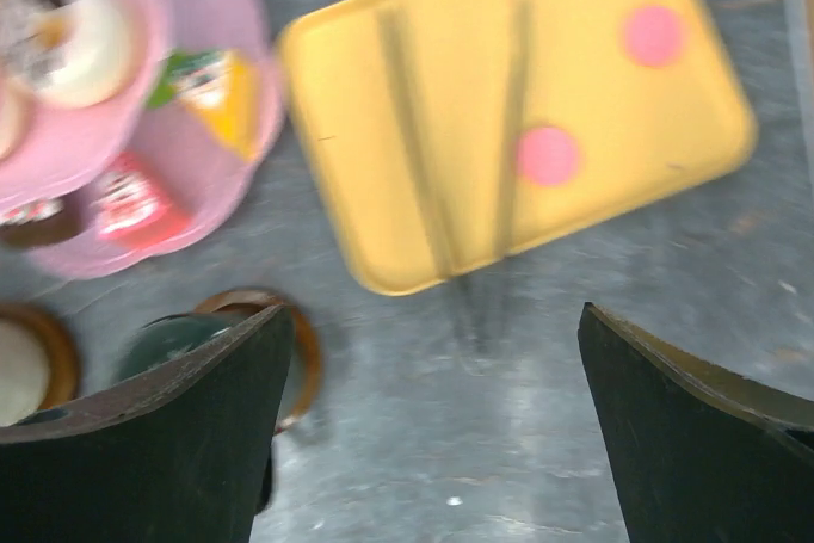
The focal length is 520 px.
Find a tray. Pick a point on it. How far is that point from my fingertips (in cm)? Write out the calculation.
Where the fingertips would meet: pixel (434, 318), depth ≈ 14.9 cm
Tray: pixel (649, 116), depth ≈ 38.2 cm
Forward = object depth - fingertip depth = 38.2 - 14.9 = 23.3 cm
Right of the fingertips ≈ 15.7 cm
Down from the fingertips ≈ -12.3 cm
Total distance = sqrt(forward^2 + right^2 + down^2) = sqrt(23.3^2 + 15.7^2 + (-12.3)^2) = 30.7 cm
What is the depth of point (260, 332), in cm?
12.4
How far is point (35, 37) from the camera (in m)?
0.257
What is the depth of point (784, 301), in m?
0.373
